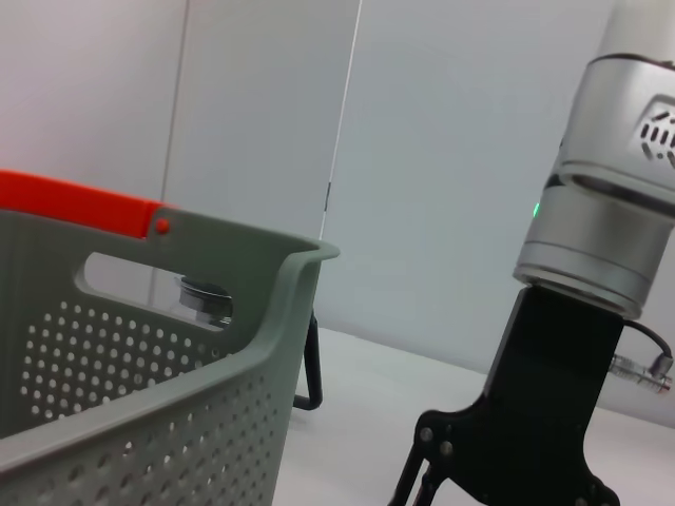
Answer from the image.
**Question:** how far away is pixel column 287, row 73 from the camera in this shot
(Unit: cm)
**Answer:** 92.0 cm

**Question:** Where along the depth axis is pixel column 276, row 376, counting from the camera in cm?
**Answer:** 28.1 cm

**Question:** Determine whether pixel column 420, row 352 is positioned at a distance of less than 200 cm from the camera.
**Answer:** Yes

**Question:** Kindly provide the distance between pixel column 393, row 70 and pixel column 473, row 236. (Unit: cm)
**Answer:** 25.3 cm

**Question:** Please determine how far apart pixel column 287, row 73 and pixel column 276, row 376 are. (Unit: cm)
**Answer:** 71.4 cm

**Question:** distance camera pixel column 473, row 236
(Unit: cm)
**Answer:** 86.7 cm

**Question:** What's the camera's distance to pixel column 428, row 144 in cm?
**Answer:** 87.9 cm

